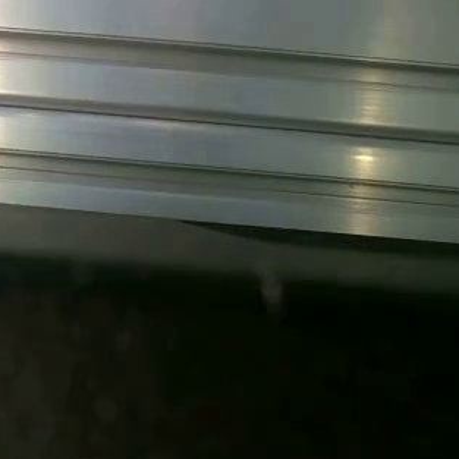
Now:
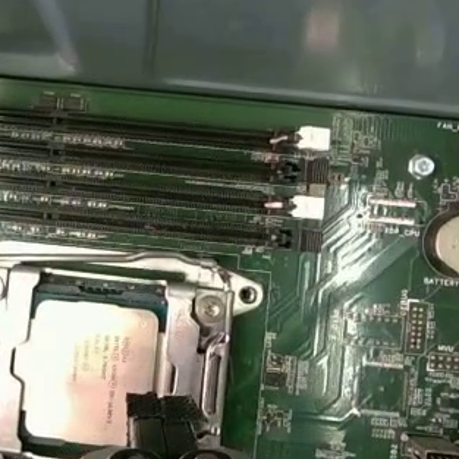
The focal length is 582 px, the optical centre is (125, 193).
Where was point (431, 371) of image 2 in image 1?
out of view
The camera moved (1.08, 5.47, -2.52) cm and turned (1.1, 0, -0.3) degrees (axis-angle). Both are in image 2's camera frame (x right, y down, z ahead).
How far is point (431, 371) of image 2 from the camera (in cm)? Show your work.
In image 1: out of view, so can't triangulate
Depth: about 18.5 cm
